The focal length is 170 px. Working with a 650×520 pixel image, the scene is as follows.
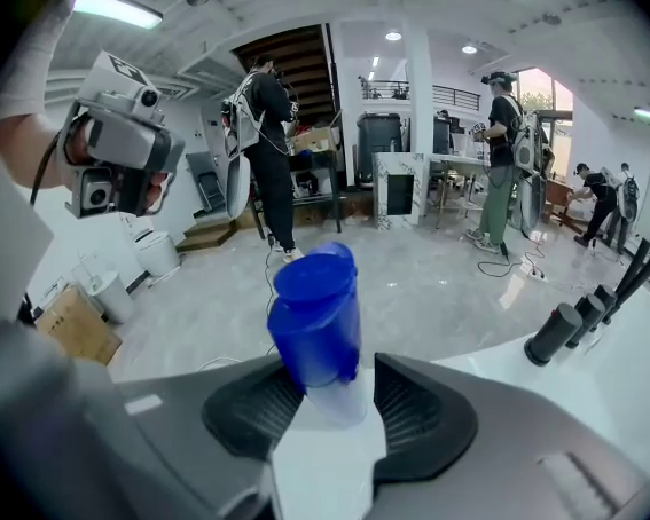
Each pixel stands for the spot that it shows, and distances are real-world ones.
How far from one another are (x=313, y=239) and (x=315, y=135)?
1.13m

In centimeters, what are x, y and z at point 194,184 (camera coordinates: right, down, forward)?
(-236.7, -136.6, 265.1)

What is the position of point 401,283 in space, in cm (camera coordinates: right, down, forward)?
(52.6, 15.9, 111.0)

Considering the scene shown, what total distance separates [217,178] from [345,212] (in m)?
2.71

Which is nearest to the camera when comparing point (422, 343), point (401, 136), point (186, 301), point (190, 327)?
point (422, 343)

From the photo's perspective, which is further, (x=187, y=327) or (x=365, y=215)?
(x=365, y=215)

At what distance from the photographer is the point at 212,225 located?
2427 mm

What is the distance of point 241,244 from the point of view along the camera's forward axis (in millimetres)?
2075

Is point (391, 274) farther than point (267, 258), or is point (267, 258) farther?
point (267, 258)

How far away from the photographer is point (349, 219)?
224.1cm

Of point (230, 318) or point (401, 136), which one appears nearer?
point (230, 318)

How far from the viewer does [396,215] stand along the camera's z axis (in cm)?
175.0

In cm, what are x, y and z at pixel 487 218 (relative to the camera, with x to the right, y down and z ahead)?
(154.7, -43.0, 124.4)

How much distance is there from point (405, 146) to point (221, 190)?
3380mm

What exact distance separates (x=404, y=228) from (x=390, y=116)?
148.3cm

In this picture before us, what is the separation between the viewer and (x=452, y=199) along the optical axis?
73.56 inches

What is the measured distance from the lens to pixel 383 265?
1312 millimetres

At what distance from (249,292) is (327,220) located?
4.798 feet

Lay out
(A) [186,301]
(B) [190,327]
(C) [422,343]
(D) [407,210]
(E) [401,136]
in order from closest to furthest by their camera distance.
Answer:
(C) [422,343] → (B) [190,327] → (A) [186,301] → (D) [407,210] → (E) [401,136]

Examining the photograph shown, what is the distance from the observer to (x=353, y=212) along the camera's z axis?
89.55 inches

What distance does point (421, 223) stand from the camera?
1.86 meters

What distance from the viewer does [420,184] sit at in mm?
1542

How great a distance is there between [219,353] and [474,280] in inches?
68.68
